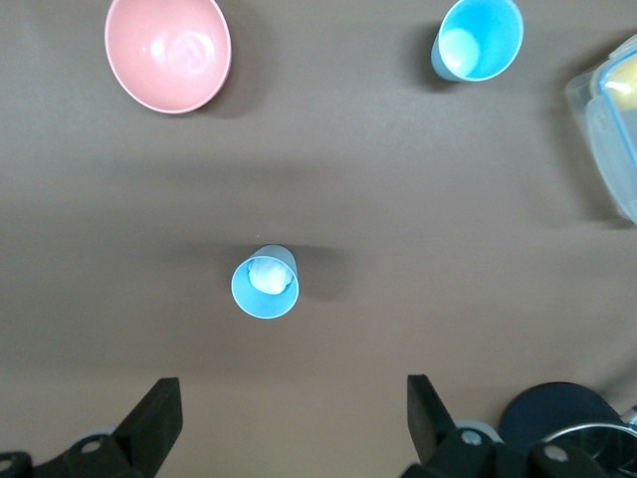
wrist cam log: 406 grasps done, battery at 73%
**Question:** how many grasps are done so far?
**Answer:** 406 grasps

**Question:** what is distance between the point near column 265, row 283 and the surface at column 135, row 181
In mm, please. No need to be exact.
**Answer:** That's roughly 211 millimeters.

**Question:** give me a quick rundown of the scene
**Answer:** A pink bowl and two blue cups sit on a plain surface, with a clear blue-rimmed container at the right edge. The smaller cup near the middle has something white in it. Black gripper parts show along the bottom, next to a dark round object in the corner.

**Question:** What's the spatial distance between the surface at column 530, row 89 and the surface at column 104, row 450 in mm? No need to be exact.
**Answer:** It's about 500 millimeters.

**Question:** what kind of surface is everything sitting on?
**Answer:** It's a plain, smooth greyish-beige surface.

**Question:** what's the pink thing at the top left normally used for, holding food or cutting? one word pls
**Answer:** Holding

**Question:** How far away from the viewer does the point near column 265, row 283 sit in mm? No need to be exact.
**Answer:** 485 millimeters.

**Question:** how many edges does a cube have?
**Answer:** 12 edges

